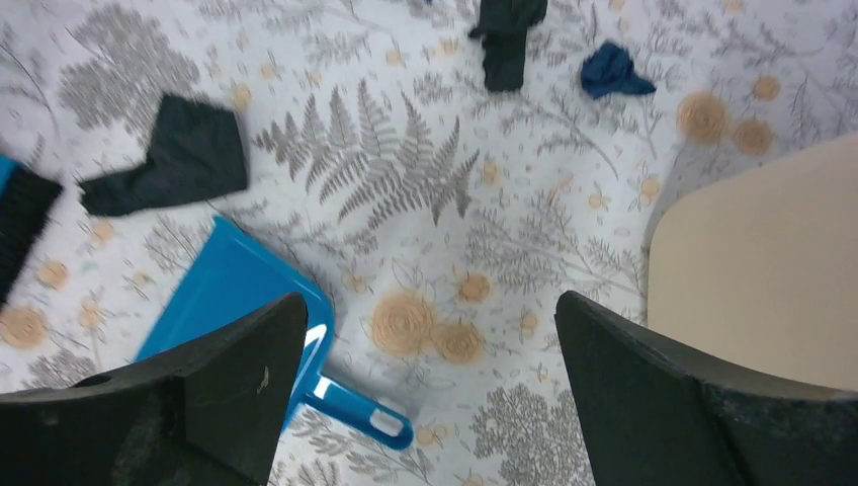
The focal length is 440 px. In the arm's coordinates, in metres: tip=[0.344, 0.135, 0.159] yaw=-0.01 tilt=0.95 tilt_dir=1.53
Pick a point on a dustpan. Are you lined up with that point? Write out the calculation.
Dustpan: pixel (238, 289)
Spot straight below the gripper: (425, 292)
Offset right in the picture: about -0.127 m
Offset up in the picture: about 0.003 m
Picture right, in the arm's axes = (cos(yaw), sin(yaw)) = (cos(-0.01), sin(-0.01)) = (1.000, -0.010)
Picture up, in the arm's axes = (-sin(yaw), cos(yaw)) = (0.010, 1.000)
Move = offset right * picture right + offset up * picture up = -0.127 * (1.000, -0.010) + 0.003 * (0.010, 1.000) = (-0.127, 0.004) m
Goal = tip + move = (0.344, 0.135) + (-0.127, 0.004) = (0.217, 0.139) m
Distance to move = sqrt((-0.127)^2 + 0.004^2) = 0.127 m
Lined up (within 0.02 m)? 0.127 >= 0.02, so no
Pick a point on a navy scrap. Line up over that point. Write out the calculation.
Navy scrap: pixel (612, 69)
Spot straight below the gripper: (425, 292)
Offset right in the picture: about 0.131 m
Offset up in the picture: about 0.153 m
Picture right, in the arm's axes = (cos(yaw), sin(yaw)) = (cos(-0.01), sin(-0.01)) = (1.000, -0.010)
Picture up, in the arm's axes = (-sin(yaw), cos(yaw)) = (0.010, 1.000)
Move = offset right * picture right + offset up * picture up = 0.131 * (1.000, -0.010) + 0.153 * (0.010, 1.000) = (0.133, 0.152) m
Goal = tip + move = (0.344, 0.135) + (0.133, 0.152) = (0.477, 0.287) m
Distance to move = sqrt(0.133^2 + 0.152^2) = 0.202 m
Lined up already (within 0.02 m)? 0.202 >= 0.02, so no
